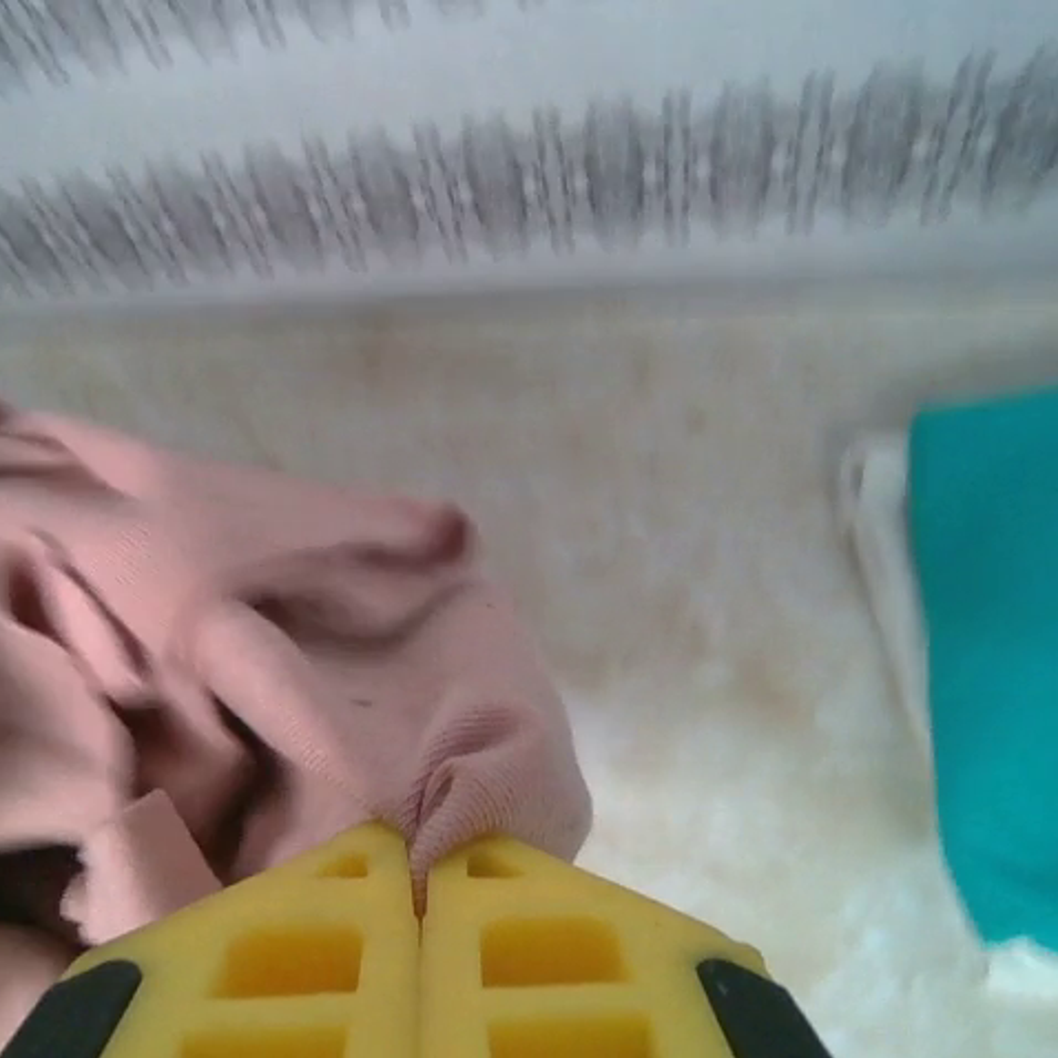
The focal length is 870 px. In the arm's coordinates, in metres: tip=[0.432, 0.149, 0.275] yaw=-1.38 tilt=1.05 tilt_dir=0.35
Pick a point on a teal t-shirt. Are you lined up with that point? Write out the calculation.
Teal t-shirt: at (1010, 474)
Spot straight below the gripper: (607, 1031)
Gap right in the picture ≈ 0.171 m
Gap up in the picture ≈ 0.167 m
Picture right, in the arm's axes = (cos(yaw), sin(yaw)) = (cos(-1.38), sin(-1.38)) = (0.190, -0.982)
Picture up, in the arm's axes = (-sin(yaw), cos(yaw)) = (0.982, 0.190)
Move = gap right × picture right + gap up × picture up = 0.171 × (0.190, -0.982) + 0.167 × (0.982, 0.190) = (0.196, -0.136) m
Goal = tip + move = (0.432, 0.149) + (0.196, -0.136) = (0.628, 0.013) m
Distance to move = √(0.196² + (-0.136)²) = 0.239 m
Lined up (within 0.02 m)? 0.239 ≥ 0.02, so no
